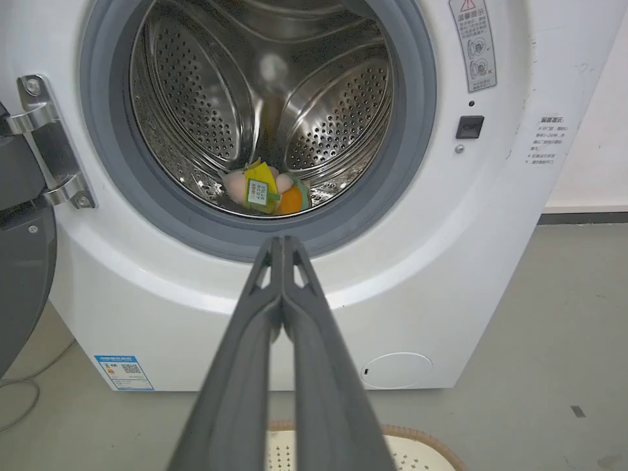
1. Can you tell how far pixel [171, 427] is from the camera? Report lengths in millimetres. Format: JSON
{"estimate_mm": 536}
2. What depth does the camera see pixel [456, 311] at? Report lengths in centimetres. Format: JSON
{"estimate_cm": 44.9}
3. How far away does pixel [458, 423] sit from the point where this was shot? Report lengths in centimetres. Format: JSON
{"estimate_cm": 55.7}
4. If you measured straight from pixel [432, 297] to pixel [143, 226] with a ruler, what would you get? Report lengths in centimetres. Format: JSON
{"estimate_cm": 37.4}
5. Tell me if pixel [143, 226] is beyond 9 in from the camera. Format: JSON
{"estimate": true}
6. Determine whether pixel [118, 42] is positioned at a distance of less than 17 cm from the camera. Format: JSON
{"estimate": false}
